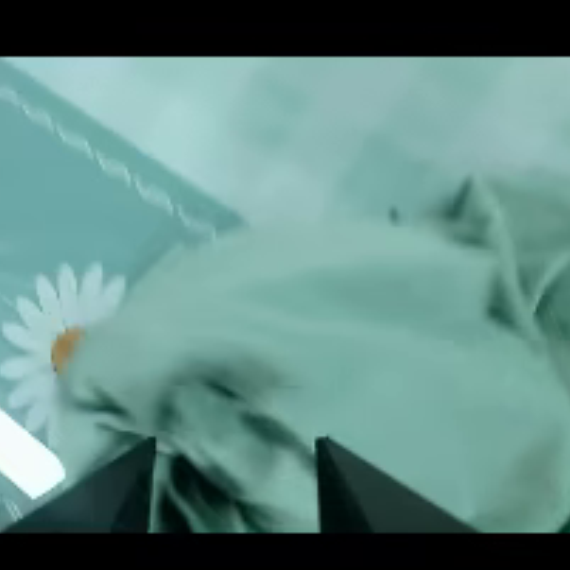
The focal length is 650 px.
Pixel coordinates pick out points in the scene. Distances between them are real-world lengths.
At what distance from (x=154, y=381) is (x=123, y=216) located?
0.365ft

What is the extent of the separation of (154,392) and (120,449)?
53 mm

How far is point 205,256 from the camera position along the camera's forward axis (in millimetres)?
390

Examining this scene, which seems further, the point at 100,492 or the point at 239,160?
the point at 239,160

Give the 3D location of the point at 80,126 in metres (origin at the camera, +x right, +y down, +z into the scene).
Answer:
(-0.136, -0.106, 0.433)

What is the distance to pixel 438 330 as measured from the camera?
362 mm

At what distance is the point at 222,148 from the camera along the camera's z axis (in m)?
0.40

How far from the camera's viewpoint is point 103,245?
42.1 centimetres

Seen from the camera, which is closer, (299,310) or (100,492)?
(100,492)

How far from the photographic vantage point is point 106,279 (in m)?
0.42

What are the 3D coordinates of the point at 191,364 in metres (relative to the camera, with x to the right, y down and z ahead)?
(-0.055, 0.047, 0.379)

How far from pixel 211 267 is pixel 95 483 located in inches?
9.60

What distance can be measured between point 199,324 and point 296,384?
0.07 m

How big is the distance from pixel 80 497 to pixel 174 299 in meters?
0.25

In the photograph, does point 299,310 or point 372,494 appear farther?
point 299,310

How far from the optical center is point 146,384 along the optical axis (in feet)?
1.27

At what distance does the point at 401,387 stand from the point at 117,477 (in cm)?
23.2

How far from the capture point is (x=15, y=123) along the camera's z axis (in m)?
0.45

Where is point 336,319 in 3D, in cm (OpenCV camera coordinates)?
(2.9, 1.9, 37.1)

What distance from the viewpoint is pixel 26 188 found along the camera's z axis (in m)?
0.44

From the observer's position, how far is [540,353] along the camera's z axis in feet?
1.14
